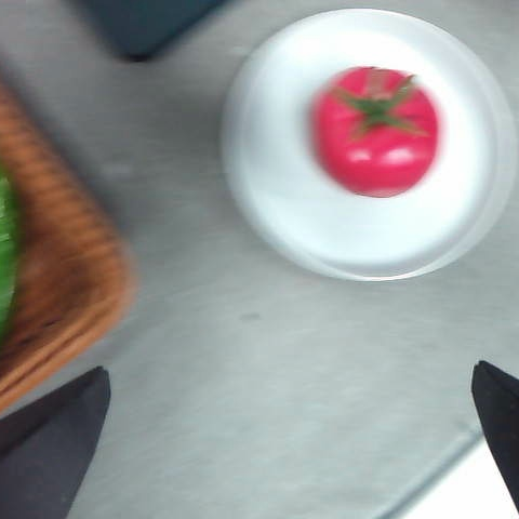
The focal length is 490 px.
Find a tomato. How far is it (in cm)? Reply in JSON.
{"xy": [375, 127], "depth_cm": 30.4}
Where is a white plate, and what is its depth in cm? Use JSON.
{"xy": [340, 233], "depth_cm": 34.4}
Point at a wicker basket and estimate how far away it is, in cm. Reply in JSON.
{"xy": [72, 296], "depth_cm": 32.9}
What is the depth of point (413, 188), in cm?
34.7
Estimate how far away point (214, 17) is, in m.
0.362
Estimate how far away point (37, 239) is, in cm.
33.4
